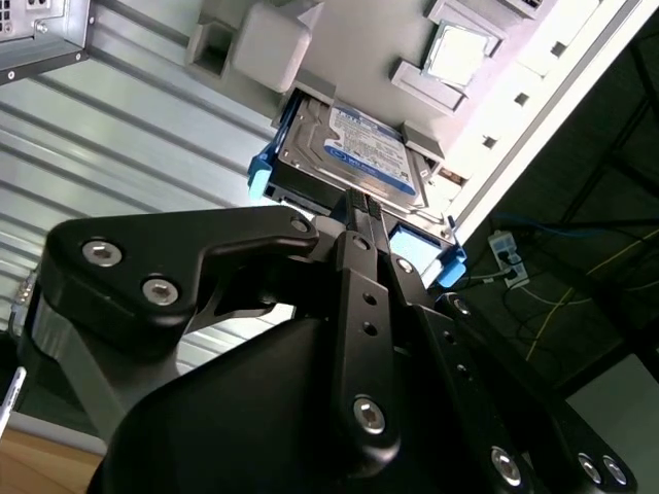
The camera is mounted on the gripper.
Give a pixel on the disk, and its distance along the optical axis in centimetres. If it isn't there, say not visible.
(355, 155), 23.5 cm
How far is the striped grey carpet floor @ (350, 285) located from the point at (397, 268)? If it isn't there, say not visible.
not visible
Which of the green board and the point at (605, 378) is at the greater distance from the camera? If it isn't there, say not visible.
not visible
